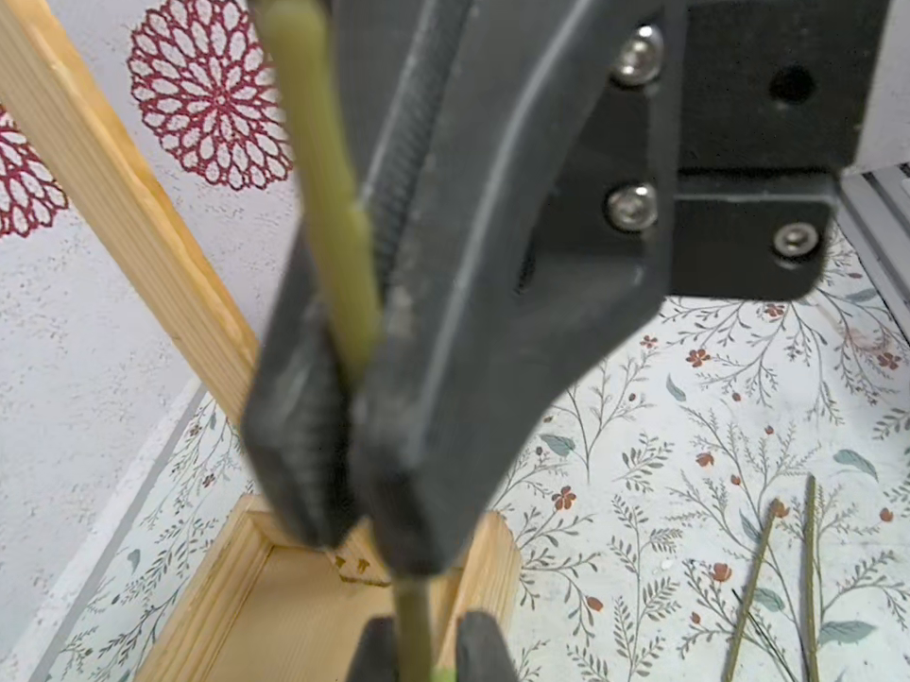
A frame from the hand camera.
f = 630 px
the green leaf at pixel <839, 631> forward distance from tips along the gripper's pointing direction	17.1 centimeters
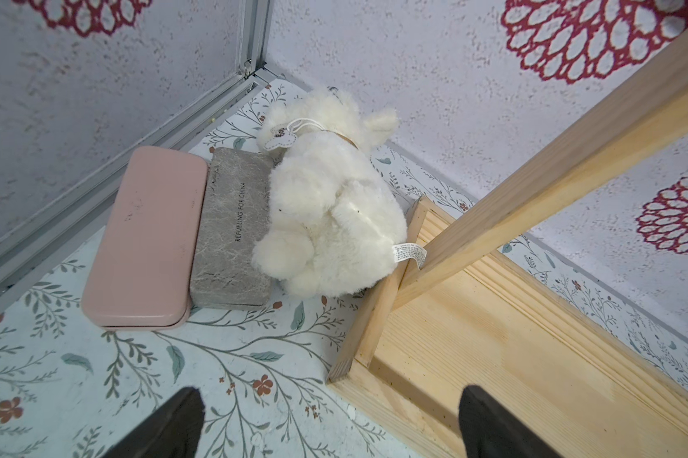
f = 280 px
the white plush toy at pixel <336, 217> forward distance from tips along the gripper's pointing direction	14.1 centimeters
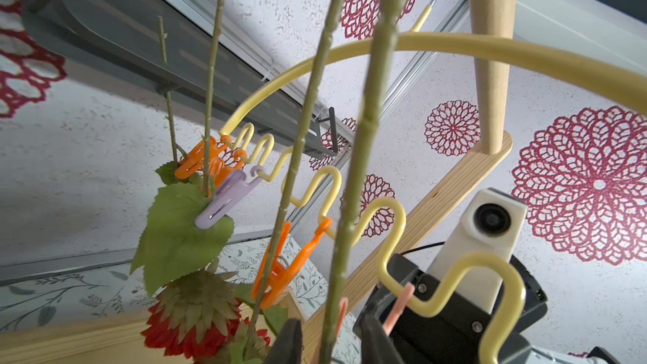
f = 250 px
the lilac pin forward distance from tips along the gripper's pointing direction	12.4 centimeters
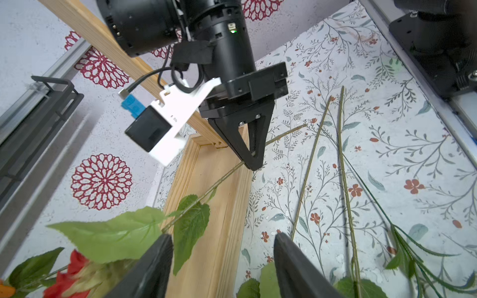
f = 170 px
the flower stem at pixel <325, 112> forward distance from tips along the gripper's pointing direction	28.7 centimeters
